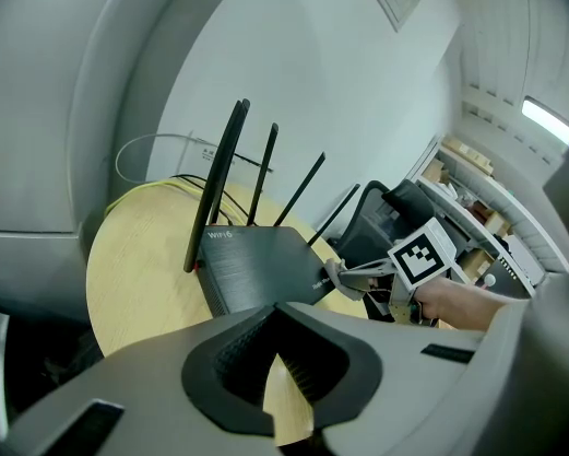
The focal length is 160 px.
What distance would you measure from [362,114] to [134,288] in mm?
883

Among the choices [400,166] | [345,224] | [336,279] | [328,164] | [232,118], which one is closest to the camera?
[232,118]

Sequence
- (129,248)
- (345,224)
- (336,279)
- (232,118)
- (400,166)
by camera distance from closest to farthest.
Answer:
(232,118) → (129,248) → (336,279) → (345,224) → (400,166)

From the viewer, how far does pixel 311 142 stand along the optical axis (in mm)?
595

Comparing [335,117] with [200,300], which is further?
[335,117]

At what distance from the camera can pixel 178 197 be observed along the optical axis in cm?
30.9

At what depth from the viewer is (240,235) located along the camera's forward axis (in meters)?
0.27

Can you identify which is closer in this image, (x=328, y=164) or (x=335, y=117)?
(x=335, y=117)

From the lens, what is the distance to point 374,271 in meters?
0.26

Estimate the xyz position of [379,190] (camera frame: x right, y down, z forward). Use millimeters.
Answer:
(535, -204, 843)

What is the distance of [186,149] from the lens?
414 mm

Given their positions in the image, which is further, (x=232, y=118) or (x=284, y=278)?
(x=284, y=278)

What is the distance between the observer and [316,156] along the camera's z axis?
65.3cm

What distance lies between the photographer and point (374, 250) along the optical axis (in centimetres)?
91.9

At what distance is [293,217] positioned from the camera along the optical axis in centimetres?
58.7

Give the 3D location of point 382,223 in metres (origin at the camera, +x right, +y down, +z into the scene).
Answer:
(0.572, -0.022, 0.884)

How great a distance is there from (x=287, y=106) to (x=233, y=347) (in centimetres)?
59.8

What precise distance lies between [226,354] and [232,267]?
0.16 meters

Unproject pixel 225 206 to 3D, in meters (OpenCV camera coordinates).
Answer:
(-0.142, -0.052, 0.379)

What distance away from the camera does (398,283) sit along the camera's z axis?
0.21 meters

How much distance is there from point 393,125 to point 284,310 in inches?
41.08

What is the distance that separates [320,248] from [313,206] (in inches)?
15.93

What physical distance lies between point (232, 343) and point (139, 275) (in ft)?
0.62
